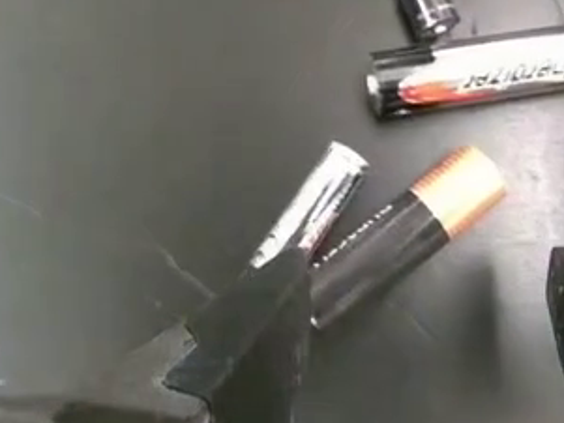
Camera distance of pixel (100, 300)? [centimeters] Answer in JSON.
Answer:
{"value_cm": 14.0}
Camera distance of the slim silver battery? [centimeters] Answer in JSON.
Answer:
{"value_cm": 13.1}
